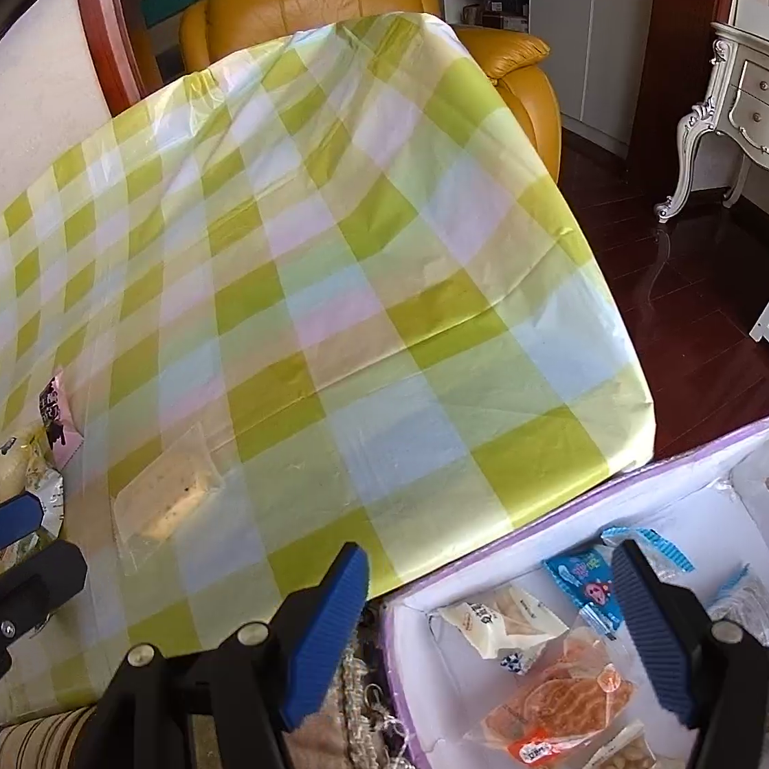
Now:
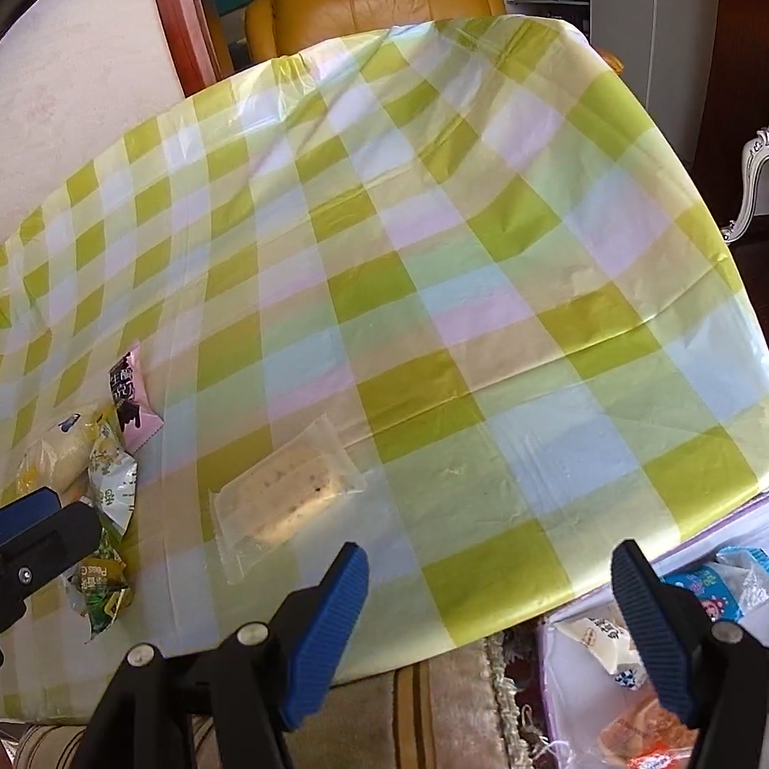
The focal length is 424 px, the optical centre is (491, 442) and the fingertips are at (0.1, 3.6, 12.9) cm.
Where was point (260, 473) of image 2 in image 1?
[145, 477]
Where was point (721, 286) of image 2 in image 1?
[565, 261]
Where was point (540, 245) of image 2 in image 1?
[398, 240]
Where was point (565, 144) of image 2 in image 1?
[421, 137]
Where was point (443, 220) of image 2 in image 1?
[317, 225]
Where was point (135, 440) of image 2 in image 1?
[62, 456]
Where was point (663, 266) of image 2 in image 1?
[508, 247]
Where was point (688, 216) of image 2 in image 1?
[530, 194]
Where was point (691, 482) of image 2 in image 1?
[525, 465]
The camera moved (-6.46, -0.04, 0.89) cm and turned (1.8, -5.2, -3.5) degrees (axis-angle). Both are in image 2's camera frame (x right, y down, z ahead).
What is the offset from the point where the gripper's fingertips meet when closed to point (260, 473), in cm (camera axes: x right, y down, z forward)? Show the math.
Same point in image 1: (145, 477)
Lens distortion: too large to triangulate
Estimated depth ≈ 18.6 cm
Right of the camera ≈ -11.4 cm
Down from the camera ≈ 1.5 cm
Offset = (right, down, depth) - fingertips = (-11.4, 1.5, 18.6) - (0.1, 3.6, 12.9) = (-11.5, -2.1, 5.7) cm
Between the fingers? no
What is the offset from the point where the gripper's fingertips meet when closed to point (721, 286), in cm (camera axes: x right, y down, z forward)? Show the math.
Same point in image 1: (565, 261)
Lens distortion: too large to triangulate
Estimated depth ≈ 20.2 cm
Right of the camera ≈ 13.0 cm
Down from the camera ≈ -8.8 cm
Offset = (right, down, depth) - fingertips = (13.0, -8.8, 20.2) - (0.1, 3.6, 12.9) = (12.9, -12.4, 7.3) cm
Between the fingers? no
